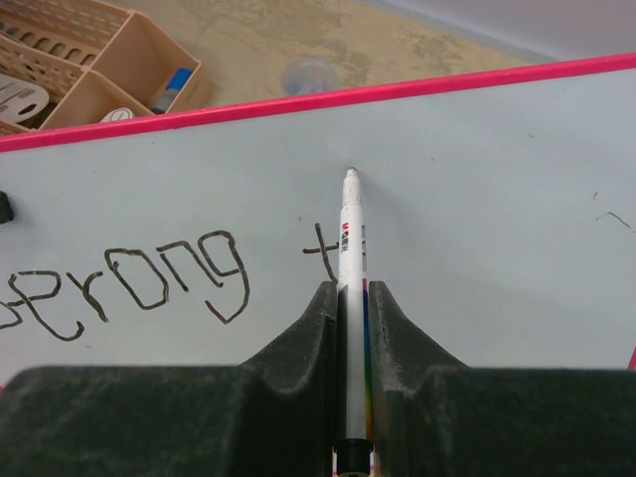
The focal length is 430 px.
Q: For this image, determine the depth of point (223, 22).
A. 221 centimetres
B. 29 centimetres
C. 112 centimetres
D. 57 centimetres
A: D. 57 centimetres
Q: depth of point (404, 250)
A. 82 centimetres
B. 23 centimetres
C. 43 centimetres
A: B. 23 centimetres
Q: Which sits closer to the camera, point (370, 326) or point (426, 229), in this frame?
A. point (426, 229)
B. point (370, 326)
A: B. point (370, 326)
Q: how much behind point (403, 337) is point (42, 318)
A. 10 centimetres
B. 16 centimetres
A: B. 16 centimetres
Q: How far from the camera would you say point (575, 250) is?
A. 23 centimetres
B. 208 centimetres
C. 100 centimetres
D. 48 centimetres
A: A. 23 centimetres
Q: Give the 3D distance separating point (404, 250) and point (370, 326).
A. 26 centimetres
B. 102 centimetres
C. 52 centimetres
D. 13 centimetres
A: D. 13 centimetres
